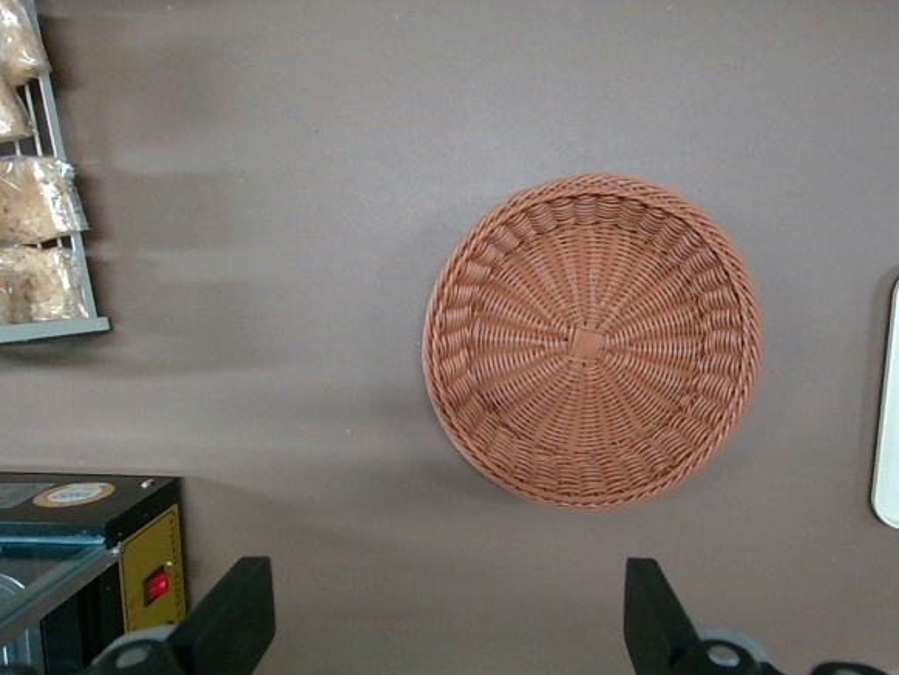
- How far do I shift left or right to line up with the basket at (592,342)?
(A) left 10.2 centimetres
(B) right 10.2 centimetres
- (B) right 10.2 centimetres
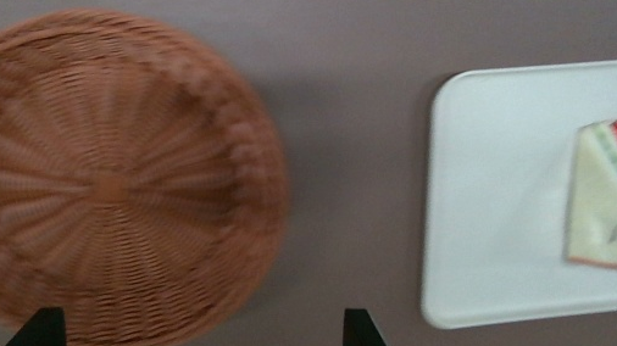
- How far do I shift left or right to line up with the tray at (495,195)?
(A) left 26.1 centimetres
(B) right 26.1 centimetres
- (B) right 26.1 centimetres
